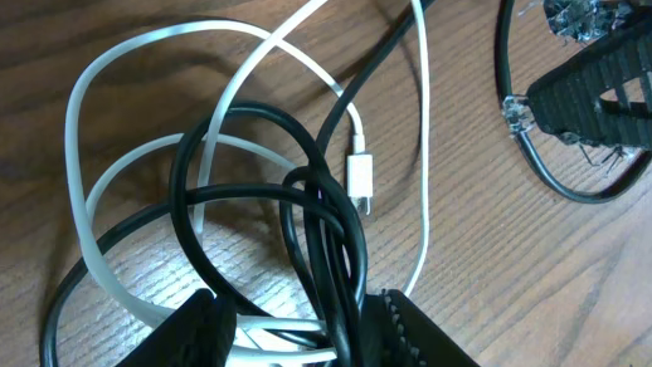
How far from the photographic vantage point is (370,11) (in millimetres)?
168

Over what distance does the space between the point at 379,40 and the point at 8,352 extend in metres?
0.173

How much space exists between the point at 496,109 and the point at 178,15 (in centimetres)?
14.9

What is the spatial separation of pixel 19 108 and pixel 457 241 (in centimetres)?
18.1

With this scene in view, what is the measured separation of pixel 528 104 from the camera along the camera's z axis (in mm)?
111

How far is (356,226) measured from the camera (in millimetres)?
116

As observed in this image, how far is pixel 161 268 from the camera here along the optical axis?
0.141 metres

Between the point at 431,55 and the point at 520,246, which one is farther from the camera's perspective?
the point at 520,246

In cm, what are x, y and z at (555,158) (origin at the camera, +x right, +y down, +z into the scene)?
(11.9, -1.3, 21.9)

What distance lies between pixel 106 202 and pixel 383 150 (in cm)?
10.9

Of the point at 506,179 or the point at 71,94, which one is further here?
the point at 506,179

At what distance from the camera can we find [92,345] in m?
0.133

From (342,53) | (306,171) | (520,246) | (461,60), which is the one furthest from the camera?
(520,246)

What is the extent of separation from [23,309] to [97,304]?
0.070 ft

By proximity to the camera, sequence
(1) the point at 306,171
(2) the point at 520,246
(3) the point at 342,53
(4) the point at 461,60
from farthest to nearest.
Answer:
(2) the point at 520,246 → (4) the point at 461,60 → (3) the point at 342,53 → (1) the point at 306,171

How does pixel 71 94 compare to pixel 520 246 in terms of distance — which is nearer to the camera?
pixel 71 94

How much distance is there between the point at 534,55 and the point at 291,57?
0.130m

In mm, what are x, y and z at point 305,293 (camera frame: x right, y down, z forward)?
(-9, 44, 165)

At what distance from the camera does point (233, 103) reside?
0.459 feet

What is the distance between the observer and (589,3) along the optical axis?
5.73 inches

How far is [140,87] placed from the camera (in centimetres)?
13.3

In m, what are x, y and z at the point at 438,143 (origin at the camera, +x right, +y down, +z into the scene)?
(0.050, -0.018, 0.187)

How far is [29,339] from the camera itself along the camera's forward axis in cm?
12.5
